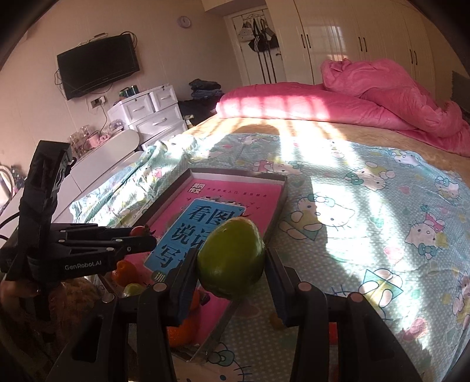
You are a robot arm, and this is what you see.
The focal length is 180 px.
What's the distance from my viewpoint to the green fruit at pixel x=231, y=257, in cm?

9.2 centimeters

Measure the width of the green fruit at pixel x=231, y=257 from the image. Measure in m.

0.038 meters

